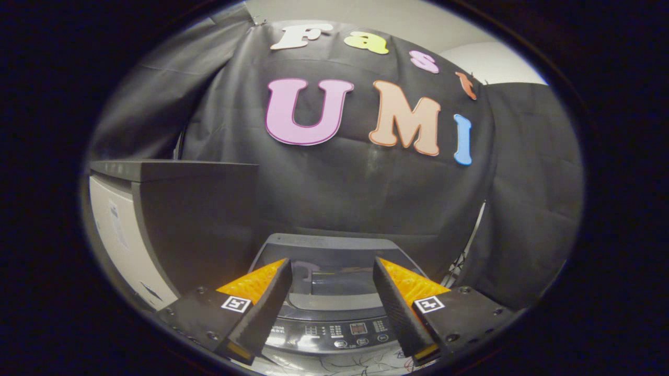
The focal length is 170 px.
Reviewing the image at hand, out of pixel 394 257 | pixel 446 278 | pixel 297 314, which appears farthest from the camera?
pixel 446 278

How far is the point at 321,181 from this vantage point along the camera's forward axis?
56.9cm

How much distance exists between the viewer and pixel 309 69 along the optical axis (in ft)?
1.542

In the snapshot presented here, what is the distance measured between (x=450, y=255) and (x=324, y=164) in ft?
2.785

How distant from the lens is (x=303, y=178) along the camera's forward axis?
0.558 meters

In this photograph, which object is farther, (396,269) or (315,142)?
(315,142)

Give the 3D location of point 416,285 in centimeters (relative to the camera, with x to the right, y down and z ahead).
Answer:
(5.2, 6.9, 9.0)

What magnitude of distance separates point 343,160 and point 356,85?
34.0cm

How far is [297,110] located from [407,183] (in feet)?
1.642

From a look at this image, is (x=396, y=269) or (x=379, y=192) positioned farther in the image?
(x=379, y=192)

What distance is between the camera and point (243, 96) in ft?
1.518

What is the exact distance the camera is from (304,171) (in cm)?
55.4

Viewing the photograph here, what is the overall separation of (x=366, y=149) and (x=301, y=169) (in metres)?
0.233

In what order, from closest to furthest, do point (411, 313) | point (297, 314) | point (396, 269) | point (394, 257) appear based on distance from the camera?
point (411, 313) → point (396, 269) → point (297, 314) → point (394, 257)

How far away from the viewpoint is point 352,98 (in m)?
0.515

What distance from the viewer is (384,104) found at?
51.6cm

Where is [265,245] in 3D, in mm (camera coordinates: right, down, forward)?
(-178, 143, 377)

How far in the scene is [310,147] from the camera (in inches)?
21.23

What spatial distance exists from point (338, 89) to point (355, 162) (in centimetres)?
31.5

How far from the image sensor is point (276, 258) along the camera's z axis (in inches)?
13.78

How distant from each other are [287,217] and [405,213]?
1.483ft

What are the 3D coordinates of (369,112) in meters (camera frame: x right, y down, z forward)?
(0.109, -0.334, 0.534)

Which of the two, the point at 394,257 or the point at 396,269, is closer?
the point at 396,269
